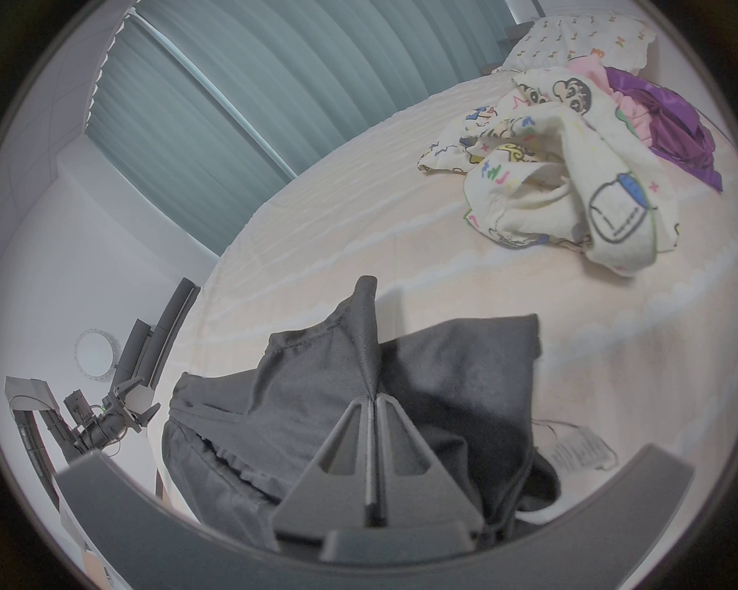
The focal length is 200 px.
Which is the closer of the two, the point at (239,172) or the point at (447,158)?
point at (447,158)

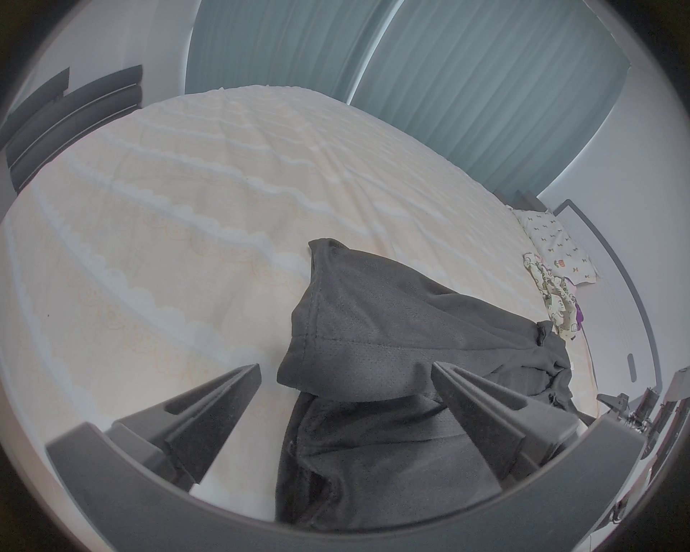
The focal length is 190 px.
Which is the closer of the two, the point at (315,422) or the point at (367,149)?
point at (315,422)

